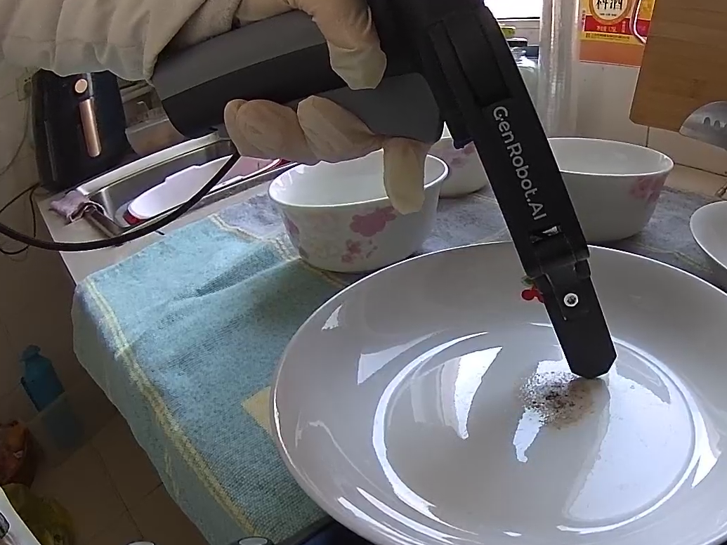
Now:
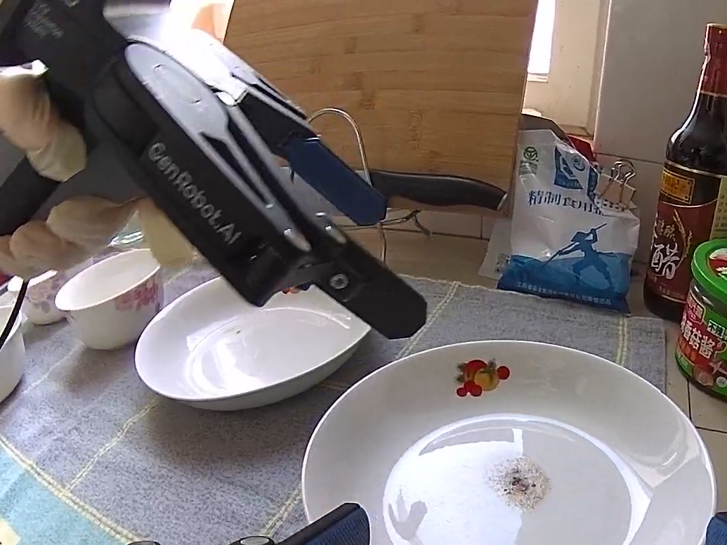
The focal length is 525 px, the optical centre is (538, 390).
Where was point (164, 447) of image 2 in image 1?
out of view
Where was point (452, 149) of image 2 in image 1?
out of view
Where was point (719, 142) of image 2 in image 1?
out of view
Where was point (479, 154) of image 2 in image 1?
out of view
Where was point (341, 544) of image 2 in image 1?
on the gripper
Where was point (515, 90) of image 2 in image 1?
out of view
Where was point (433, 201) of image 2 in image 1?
out of view
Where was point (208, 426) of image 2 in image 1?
out of view
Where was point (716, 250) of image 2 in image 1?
out of view
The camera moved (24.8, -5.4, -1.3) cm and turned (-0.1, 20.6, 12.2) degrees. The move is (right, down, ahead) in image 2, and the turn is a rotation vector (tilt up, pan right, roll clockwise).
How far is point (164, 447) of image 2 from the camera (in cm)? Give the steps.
Same point in image 1: out of view, so can't triangulate
Depth: about 25.8 cm
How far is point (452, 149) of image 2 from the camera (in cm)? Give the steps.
Same point in image 1: out of view, so can't triangulate
Depth: about 44.0 cm
